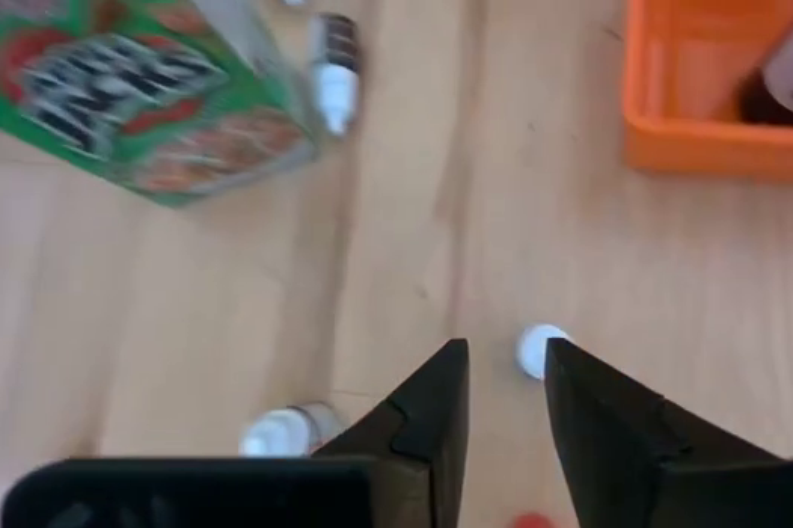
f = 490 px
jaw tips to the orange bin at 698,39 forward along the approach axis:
12.9 cm
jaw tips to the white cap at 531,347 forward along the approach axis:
4.4 cm
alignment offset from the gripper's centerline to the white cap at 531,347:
right by 1.3 cm and down by 2.2 cm
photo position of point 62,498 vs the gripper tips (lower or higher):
lower
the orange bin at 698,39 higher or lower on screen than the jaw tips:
higher
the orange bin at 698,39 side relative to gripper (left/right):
right
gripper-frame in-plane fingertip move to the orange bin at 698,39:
right by 9.0 cm and up by 7.7 cm
